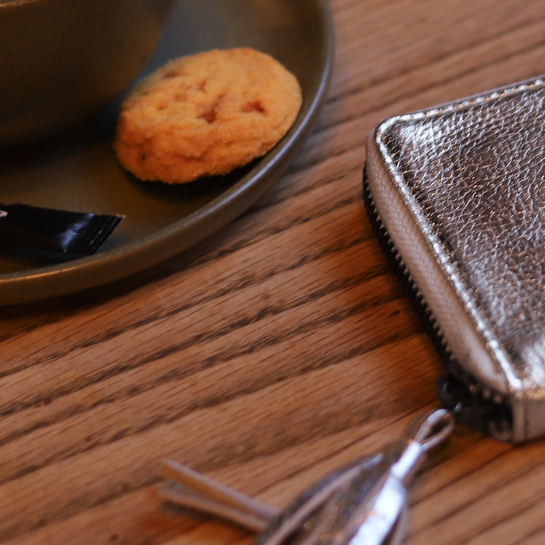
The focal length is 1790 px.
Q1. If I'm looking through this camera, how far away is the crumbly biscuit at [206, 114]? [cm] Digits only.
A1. 43.3

